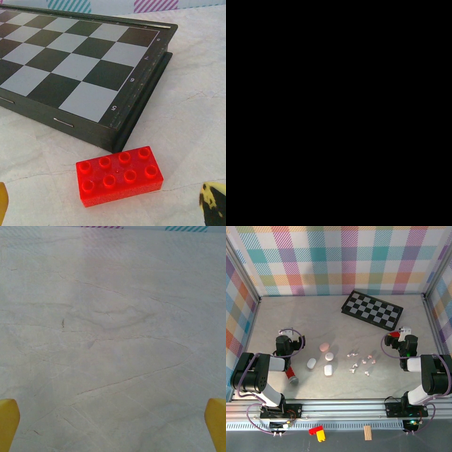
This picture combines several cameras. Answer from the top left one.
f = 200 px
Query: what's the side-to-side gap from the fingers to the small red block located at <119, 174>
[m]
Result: right 0.013 m
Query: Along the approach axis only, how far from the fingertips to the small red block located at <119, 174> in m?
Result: 0.048 m
